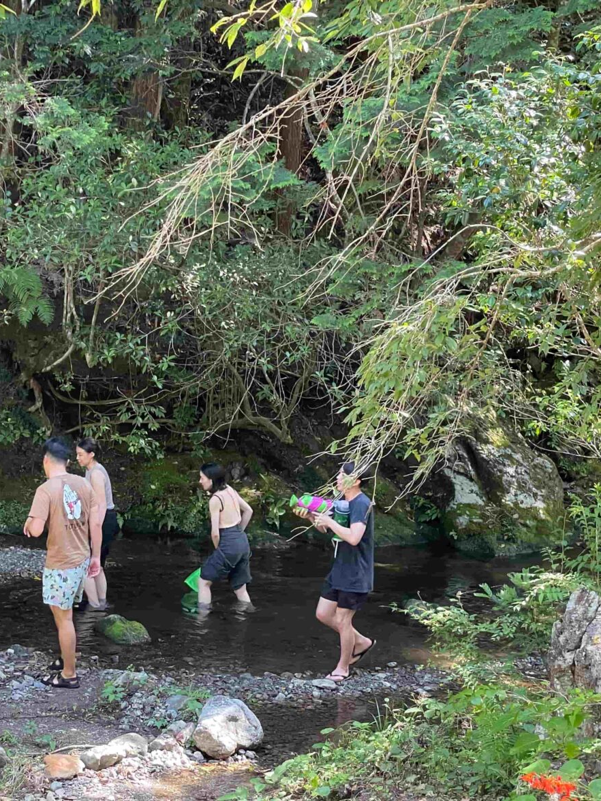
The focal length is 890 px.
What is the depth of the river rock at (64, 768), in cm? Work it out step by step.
Endpoints: (44, 765), (84, 765)
Physical size ≈ 26.0 cm
Size in pixels = 84 − 44 = 40 px
Depth = focal length × physical size / size in pixels = 890 × 26.0 / 40 = 578.5 cm
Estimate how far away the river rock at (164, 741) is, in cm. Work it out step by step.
Endpoints: (148, 745), (179, 744)
Physical size ≈ 21.5 cm
Size in pixels = √((179 − 148)² + (745 − 744)²) = 31 px
Depth = focal length × physical size / size in pixels = 890 × 21.5 / 31 = 617.3 cm
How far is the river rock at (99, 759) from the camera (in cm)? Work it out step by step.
Endpoints: (83, 763), (123, 750)
Physical size ≈ 28.0 cm
Size in pixels = √((123 − 83)² + (763 − 750)²) = 42 px
Depth = focal length × physical size / size in pixels = 890 × 28.0 / 42 = 593.3 cm
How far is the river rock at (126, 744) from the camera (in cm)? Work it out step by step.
Endpoints: (109, 744), (148, 741)
Physical size ≈ 26.7 cm
Size in pixels = √((148 − 109)² + (744 − 741)²) = 39 px
Depth = focal length × physical size / size in pixels = 890 × 26.7 / 39 = 609.3 cm
